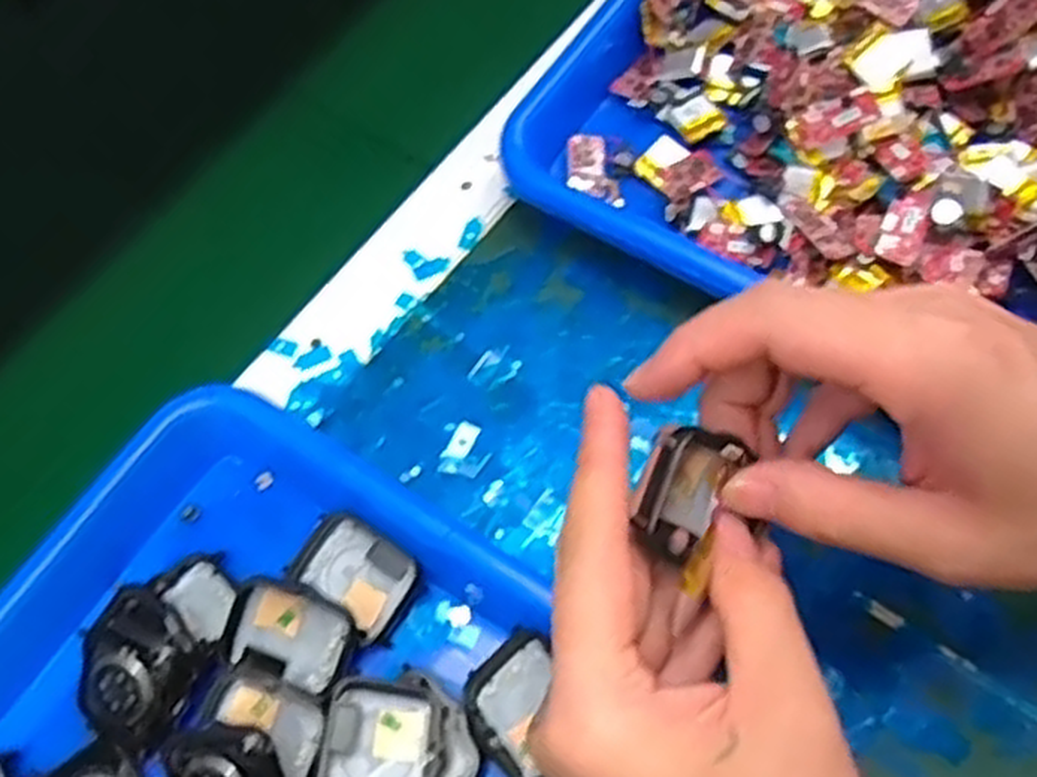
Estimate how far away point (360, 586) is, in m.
0.34
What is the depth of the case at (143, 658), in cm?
33.0
